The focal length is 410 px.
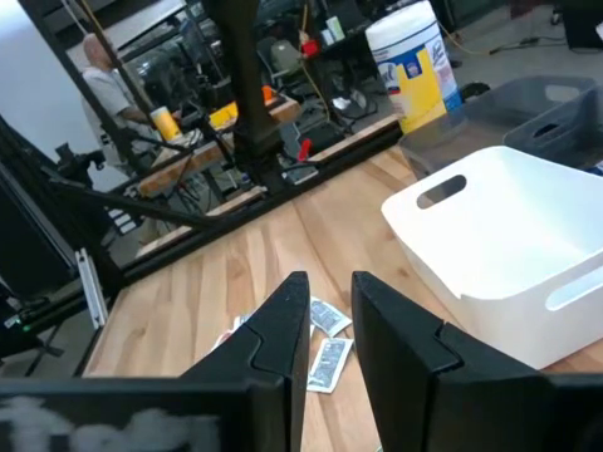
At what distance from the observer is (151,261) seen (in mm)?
803

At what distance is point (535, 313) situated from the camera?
0.827 ft

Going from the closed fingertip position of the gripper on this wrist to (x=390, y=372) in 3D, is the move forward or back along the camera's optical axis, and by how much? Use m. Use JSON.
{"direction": "back", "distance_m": 0.030}

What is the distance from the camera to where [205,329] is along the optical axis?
530 millimetres

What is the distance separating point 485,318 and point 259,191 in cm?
61.4

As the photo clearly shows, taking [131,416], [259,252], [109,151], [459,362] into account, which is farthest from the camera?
[109,151]

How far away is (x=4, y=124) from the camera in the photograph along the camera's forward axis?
2.159 feet

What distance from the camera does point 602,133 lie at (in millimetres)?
439

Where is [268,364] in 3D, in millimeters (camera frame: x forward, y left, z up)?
(62, 5, -21)

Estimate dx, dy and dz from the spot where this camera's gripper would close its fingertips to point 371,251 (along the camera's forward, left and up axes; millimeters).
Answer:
(398, -75, -13)

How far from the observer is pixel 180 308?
614 mm

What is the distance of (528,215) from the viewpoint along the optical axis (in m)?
0.398

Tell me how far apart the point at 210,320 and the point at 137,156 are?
5.137 ft

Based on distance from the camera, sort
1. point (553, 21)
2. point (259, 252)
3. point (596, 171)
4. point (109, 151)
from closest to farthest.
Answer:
1. point (596, 171)
2. point (259, 252)
3. point (109, 151)
4. point (553, 21)

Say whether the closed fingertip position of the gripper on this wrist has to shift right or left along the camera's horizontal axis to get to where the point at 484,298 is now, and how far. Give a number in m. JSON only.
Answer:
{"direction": "right", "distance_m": 0.101}

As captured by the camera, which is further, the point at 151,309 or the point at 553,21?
the point at 553,21

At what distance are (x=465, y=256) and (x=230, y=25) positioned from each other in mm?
440

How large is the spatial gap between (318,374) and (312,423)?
0.159ft

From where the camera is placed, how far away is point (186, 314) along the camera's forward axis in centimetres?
58.9

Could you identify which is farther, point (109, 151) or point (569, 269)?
point (109, 151)

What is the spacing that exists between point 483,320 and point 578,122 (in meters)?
0.296

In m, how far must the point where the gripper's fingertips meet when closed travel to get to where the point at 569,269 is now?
0.197

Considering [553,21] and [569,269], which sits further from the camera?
[553,21]

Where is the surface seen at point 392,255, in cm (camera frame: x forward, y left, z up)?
(47.9, -10.5, -3.4)

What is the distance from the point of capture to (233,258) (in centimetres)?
68.1

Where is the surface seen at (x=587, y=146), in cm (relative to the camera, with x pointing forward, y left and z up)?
(44.6, -31.1, 8.7)

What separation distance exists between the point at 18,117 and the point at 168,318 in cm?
301.6
